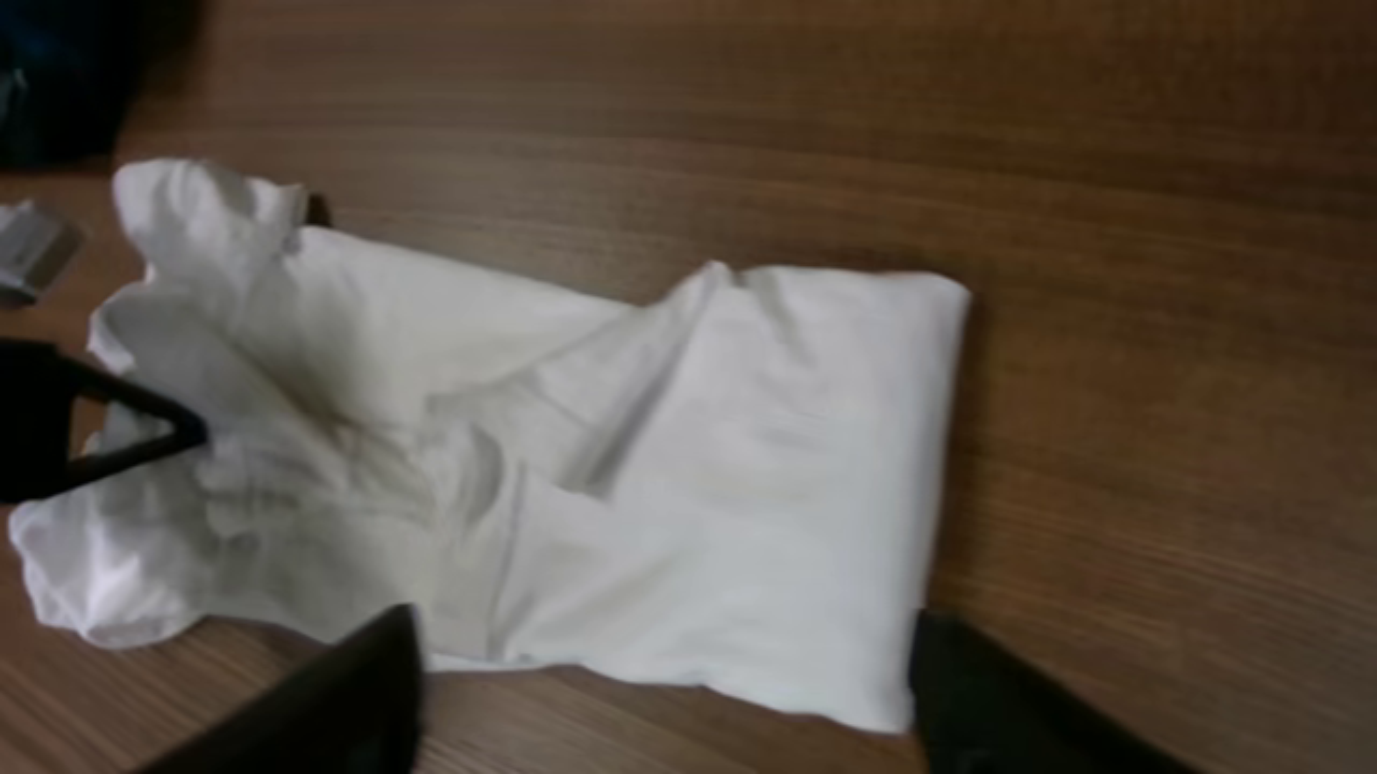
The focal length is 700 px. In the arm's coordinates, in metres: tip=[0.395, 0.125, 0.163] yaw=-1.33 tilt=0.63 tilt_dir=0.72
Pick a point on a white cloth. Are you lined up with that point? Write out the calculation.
White cloth: pixel (629, 482)
Where the gripper would land if lowered straight down: (830, 535)
Gap right in the picture ≈ -0.082 m
Gap up in the picture ≈ 0.018 m
Picture right, in the arm's axes = (cos(yaw), sin(yaw)) = (cos(-1.33), sin(-1.33)) = (0.238, -0.971)
Picture up, in the arm's axes = (-sin(yaw), cos(yaw)) = (0.971, 0.238)
Move = gap right × picture right + gap up × picture up = -0.082 × (0.238, -0.971) + 0.018 × (0.971, 0.238) = (-0.002, 0.084) m
New position = tip + move = (0.395, 0.125) + (-0.002, 0.084) = (0.393, 0.209) m
Distance to move = √((-0.002)² + 0.084²) = 0.084 m
Lined up (within 0.02 m)? 0.084 ≥ 0.02, so no
